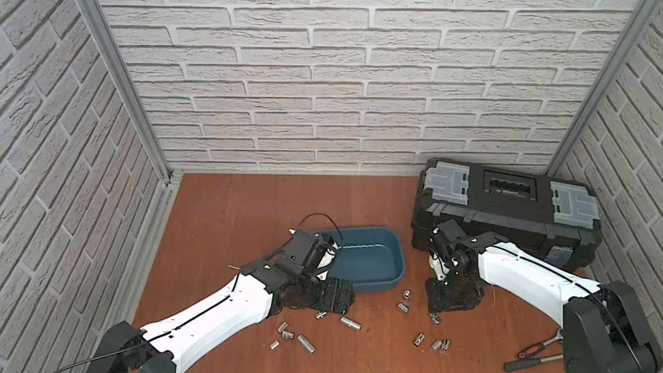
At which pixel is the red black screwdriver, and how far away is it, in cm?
(530, 357), 87.6 cm
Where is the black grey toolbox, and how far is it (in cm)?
(543, 212), 91.2 cm
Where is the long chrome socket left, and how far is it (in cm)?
(304, 341), 89.7 cm
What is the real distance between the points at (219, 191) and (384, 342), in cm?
64.3
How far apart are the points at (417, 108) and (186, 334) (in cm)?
84.8
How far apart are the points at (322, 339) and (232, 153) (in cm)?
62.7
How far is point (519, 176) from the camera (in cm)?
98.4
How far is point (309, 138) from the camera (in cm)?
116.5
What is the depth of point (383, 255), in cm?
104.3
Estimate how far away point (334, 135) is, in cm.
116.3
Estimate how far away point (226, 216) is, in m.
1.13
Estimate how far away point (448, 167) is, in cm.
100.1
